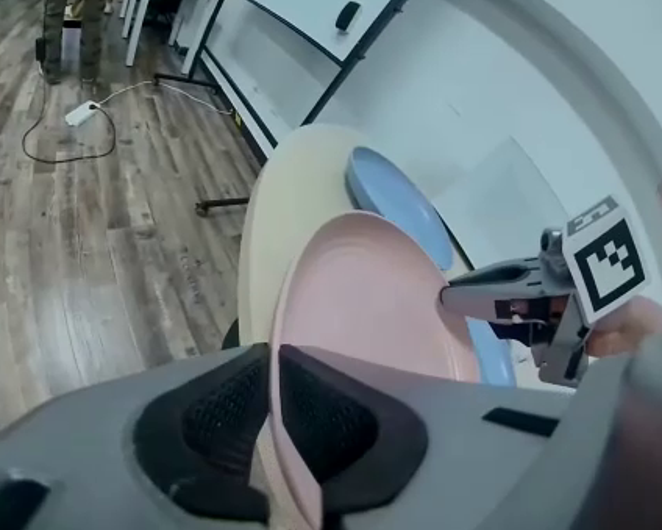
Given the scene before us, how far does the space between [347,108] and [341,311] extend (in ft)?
3.79

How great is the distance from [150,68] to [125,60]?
229 mm

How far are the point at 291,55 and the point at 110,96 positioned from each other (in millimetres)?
1182

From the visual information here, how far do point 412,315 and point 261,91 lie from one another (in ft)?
5.44

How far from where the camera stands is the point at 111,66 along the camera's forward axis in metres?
0.85

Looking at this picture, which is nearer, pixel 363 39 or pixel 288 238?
pixel 288 238

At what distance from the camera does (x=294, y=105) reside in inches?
45.82

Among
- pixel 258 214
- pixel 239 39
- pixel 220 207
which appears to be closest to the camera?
pixel 258 214

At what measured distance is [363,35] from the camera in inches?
23.12

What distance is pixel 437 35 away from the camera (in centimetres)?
69.6

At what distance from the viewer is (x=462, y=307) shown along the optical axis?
233 mm

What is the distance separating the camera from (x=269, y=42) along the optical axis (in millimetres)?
1109

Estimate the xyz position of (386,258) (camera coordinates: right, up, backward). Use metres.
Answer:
(0.049, 0.005, -0.215)

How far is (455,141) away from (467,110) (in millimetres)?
129

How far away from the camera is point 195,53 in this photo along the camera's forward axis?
1.10 metres

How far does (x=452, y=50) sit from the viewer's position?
69.8cm

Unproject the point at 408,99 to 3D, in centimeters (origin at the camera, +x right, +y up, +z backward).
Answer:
(36.1, 67.2, -86.3)

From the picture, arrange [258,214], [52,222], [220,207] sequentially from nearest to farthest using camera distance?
1. [258,214]
2. [52,222]
3. [220,207]

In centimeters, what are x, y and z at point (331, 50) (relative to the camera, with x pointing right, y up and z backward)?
(4.9, 76.0, -66.0)

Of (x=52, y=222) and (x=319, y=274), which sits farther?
(x=52, y=222)

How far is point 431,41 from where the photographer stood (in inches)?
28.30

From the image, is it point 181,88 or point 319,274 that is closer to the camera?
point 319,274

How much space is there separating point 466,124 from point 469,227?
0.53 m
